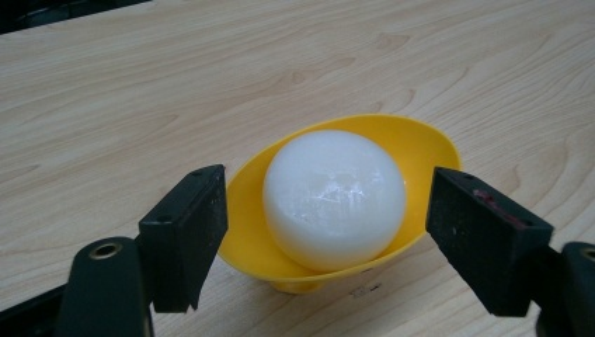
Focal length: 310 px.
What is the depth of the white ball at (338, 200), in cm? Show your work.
Actual size ≈ 6.2 cm
Edge pixels: (264, 200), (404, 200)
Apparent size = 404 - 264 = 140 px
Depth = focal length * actual size / apparent size = 310 * 6.2 / 140 = 13.7 cm
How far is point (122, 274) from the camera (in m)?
0.058
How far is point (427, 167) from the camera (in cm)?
16.4
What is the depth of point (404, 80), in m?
0.266
